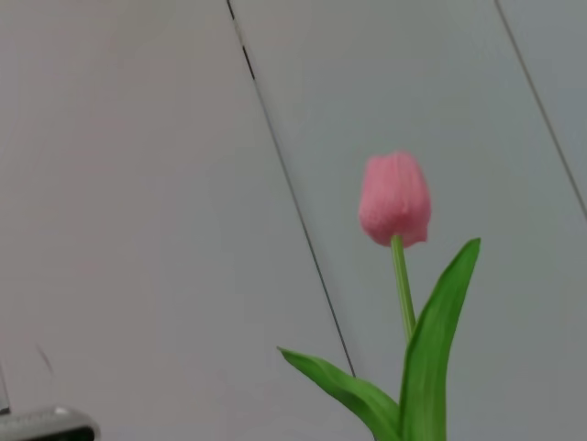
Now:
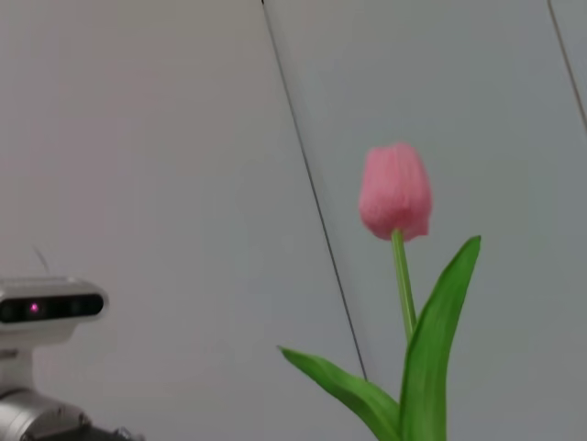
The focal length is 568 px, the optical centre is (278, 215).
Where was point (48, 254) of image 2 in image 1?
[52, 356]
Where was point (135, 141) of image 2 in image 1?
[137, 235]
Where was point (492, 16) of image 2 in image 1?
[482, 102]
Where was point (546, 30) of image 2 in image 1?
[536, 114]
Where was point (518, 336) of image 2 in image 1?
[539, 422]
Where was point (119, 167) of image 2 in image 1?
[122, 262]
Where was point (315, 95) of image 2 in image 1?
[313, 177]
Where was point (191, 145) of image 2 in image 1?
[193, 234]
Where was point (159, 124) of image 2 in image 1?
[160, 216]
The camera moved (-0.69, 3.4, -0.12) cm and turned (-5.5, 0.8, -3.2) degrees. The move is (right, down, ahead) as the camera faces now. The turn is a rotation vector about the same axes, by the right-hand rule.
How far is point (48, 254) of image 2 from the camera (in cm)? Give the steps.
Same point in image 1: (52, 356)
Lens distortion: small
Corrected for the turn = (52, 356) rotated by (5.5, -0.8, 3.2) degrees = (41, 287)
Parallax in y = 287 - 254 = 33 px
Pixels from centre = 287 - 215 = 72 px
Depth = (focal length × move down - pixels from centre × move ahead) / parallax = (568 × 3.4 - 72 × (-0.12)) / 33 = (1931.2 - (-8.64)) / 33 = 1939.84 / 33 = 58.8 cm
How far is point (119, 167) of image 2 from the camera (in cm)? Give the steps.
Same point in image 1: (122, 262)
Lens distortion: small
Corrected for the turn = (122, 262) rotated by (5.5, -0.8, 3.2) degrees = (113, 198)
Parallax in y = 198 - 167 = 31 px
Pixels from centre = 198 - 215 = -17 px
Depth = (focal length × move down - pixels from centre × move ahead) / parallax = (568 × 3.4 - (-17) × (-0.12)) / 31 = (1931.2 - 2.04) / 31 = 1929.16 / 31 = 62.2 cm
